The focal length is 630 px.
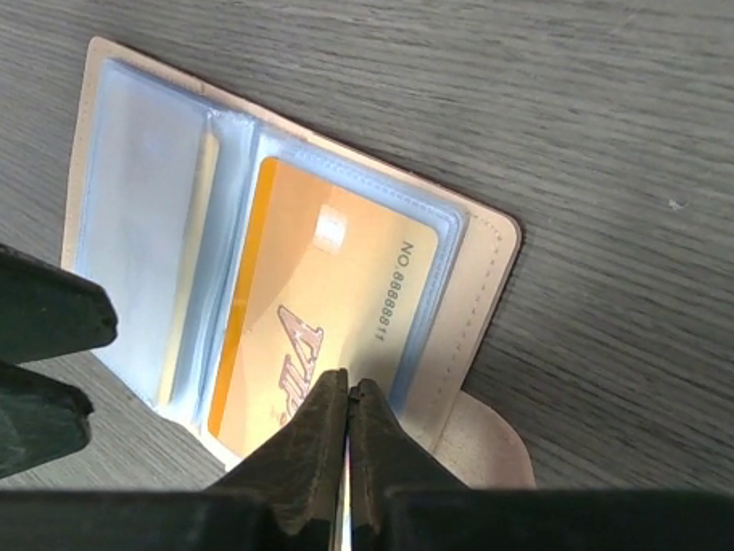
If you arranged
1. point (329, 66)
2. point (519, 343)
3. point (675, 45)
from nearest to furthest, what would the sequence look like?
1. point (675, 45)
2. point (519, 343)
3. point (329, 66)

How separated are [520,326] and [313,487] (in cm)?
6.6

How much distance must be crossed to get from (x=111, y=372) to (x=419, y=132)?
5.90 inches

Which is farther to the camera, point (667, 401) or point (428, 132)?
point (428, 132)

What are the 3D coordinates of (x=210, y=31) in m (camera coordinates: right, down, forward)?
(-0.044, -0.068, 0.179)

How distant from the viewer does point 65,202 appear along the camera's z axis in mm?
236

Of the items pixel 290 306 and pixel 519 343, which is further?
pixel 290 306

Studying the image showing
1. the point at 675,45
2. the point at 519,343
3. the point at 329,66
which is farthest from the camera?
the point at 329,66

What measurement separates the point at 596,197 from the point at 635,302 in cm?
2.1

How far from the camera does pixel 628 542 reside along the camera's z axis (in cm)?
3.2

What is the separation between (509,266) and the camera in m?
0.131

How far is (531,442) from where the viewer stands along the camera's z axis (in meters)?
0.132

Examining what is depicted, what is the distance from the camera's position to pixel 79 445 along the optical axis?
4.93 inches

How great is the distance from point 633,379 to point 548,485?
0.098 ft

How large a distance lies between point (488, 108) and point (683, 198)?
4.2cm

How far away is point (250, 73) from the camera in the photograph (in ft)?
0.563

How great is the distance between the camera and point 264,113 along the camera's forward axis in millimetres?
168

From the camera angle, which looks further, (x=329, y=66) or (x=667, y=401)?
(x=329, y=66)

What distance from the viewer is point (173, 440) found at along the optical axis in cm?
20.9

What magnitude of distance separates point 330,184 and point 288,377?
0.052 m

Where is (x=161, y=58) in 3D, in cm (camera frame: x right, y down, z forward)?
(-6.2, -6.5, 19.2)

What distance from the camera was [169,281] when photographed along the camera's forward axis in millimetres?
190

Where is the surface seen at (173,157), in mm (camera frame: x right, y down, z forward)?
(-56, -34, 183)
